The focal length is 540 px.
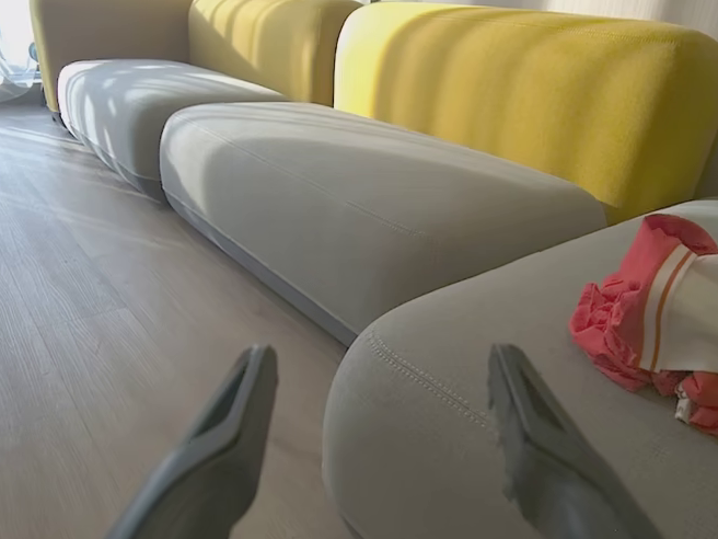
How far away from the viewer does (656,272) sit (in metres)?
0.405

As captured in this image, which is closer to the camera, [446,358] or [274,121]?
[446,358]

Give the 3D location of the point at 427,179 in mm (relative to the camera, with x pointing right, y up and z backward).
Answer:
(125, 165, -987)

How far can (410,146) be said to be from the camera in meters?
1.215

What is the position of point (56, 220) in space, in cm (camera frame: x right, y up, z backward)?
(-88.2, 14.2, -163.0)

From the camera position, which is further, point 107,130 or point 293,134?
point 107,130

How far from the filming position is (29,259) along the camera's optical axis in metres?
1.395

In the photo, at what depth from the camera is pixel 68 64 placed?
245.1 centimetres

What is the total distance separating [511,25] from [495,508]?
3.751 ft

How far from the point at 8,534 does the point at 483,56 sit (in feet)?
4.180

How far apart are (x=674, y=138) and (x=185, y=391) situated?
3.432 ft

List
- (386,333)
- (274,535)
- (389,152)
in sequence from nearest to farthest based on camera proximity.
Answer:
(386,333) < (274,535) < (389,152)

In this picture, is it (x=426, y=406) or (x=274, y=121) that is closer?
(x=426, y=406)

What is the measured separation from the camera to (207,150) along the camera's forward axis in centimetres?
131.7

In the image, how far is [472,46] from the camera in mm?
1309

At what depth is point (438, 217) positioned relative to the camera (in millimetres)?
866

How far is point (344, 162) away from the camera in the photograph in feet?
3.505

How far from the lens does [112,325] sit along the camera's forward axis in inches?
44.64

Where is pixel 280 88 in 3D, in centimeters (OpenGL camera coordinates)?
(-27.9, 65.2, -199.3)

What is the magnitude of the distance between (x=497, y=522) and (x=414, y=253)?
485 millimetres

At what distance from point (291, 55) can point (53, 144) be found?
1.196 m

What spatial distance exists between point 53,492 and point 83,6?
2306 mm

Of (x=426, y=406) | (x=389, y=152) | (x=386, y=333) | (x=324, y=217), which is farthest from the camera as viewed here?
(x=389, y=152)
